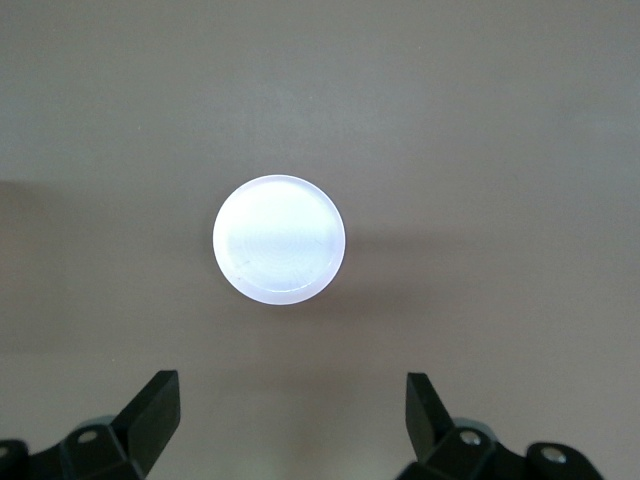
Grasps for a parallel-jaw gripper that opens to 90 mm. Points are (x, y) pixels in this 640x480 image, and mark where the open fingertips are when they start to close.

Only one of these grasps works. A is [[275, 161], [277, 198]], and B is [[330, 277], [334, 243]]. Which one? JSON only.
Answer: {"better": "A", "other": "too_narrow"}

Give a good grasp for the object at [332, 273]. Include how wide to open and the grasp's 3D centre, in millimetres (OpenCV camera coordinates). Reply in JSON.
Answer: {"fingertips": [[316, 254], [348, 266]], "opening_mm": 50, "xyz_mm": [15, 28, 561]}

